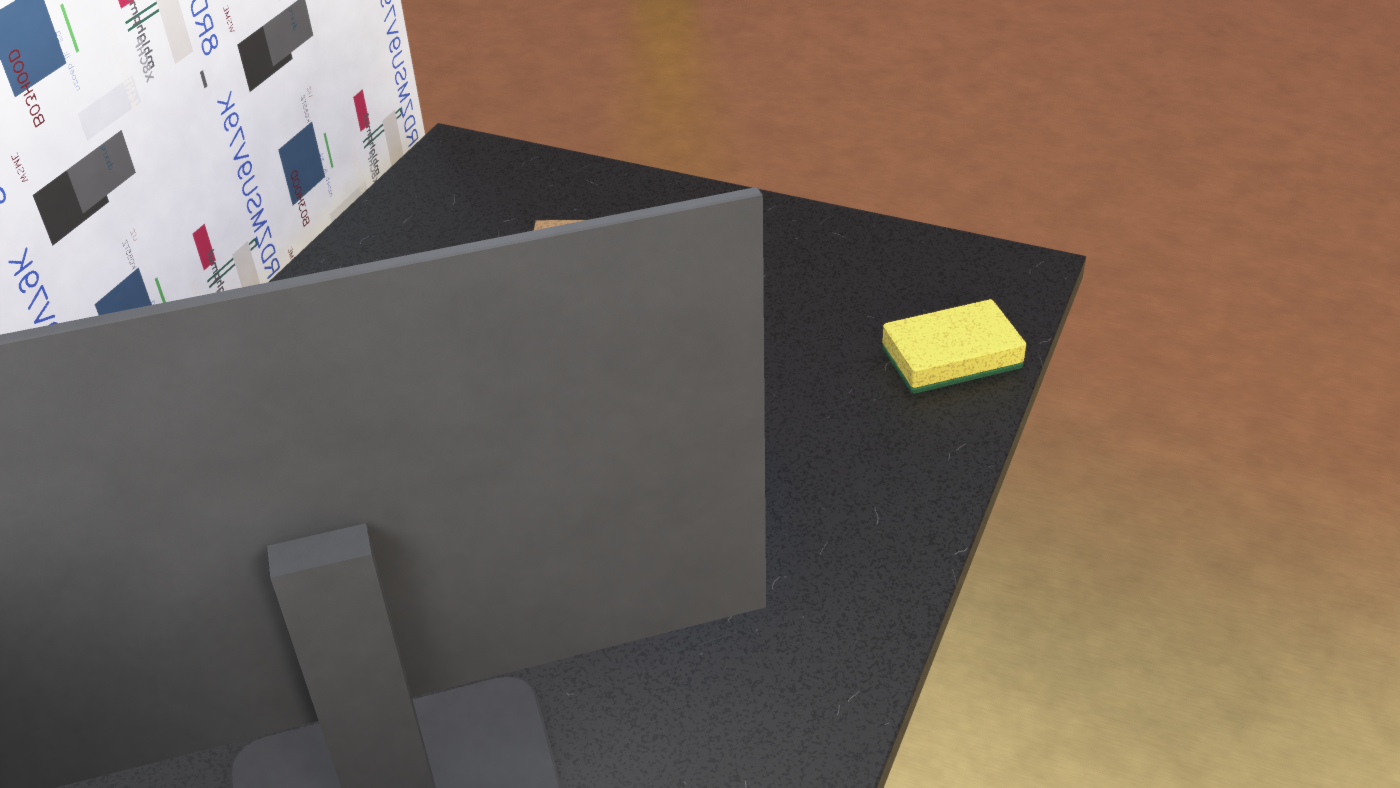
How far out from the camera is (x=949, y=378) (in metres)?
1.32

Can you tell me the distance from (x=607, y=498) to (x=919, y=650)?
0.34 metres

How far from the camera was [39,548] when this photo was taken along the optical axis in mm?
775

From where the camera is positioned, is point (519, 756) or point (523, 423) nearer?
point (523, 423)

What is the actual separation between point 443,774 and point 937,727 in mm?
939

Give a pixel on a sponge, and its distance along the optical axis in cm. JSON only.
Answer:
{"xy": [953, 346], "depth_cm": 132.2}

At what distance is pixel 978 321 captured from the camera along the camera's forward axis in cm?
134.8

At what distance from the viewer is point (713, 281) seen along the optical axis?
79.4 cm

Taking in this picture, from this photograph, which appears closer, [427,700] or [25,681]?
[25,681]

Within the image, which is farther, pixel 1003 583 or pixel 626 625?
pixel 1003 583

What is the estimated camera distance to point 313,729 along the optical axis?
1052mm

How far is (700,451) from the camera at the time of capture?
34.32 inches

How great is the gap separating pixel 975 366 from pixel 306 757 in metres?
0.66

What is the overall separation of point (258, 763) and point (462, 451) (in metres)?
0.36

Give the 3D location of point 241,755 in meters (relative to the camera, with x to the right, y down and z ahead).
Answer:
(-0.324, 0.256, 1.038)

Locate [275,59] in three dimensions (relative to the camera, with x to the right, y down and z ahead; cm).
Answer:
(-42.2, -33.2, 145.8)

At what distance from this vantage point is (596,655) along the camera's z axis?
1107 millimetres

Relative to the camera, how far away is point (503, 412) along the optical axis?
80.9 cm
